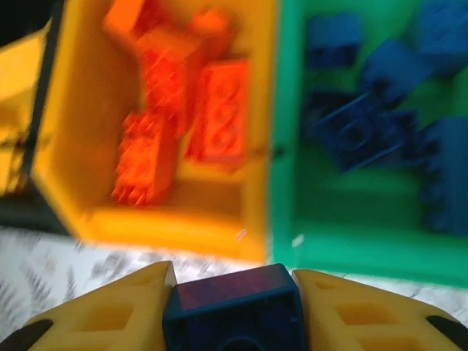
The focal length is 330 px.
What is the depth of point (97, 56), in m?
0.196
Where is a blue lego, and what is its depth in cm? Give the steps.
Position in the image: (241, 314)
Edge pixels: (165, 310), (302, 310)
Span in the image = 302 − 165 = 137 px
Actual span ≈ 3.0 cm
Depth = focal length × actual span / span in the image = 330 × 3.0 / 137 = 7.2 cm
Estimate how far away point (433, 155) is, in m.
0.175
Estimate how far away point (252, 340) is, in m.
0.069
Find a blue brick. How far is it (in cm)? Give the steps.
Position in the image: (393, 71)
Edge pixels: (368, 56), (412, 90)
Span in the image = √((412 − 368)² + (90 − 56)²) = 56 px
Actual span ≈ 3.1 cm
Depth = focal length × actual span / span in the image = 330 × 3.1 / 56 = 18.3 cm
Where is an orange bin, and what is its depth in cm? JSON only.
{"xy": [85, 94], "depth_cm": 18.9}
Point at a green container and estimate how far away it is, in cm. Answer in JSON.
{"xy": [357, 218], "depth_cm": 20.1}
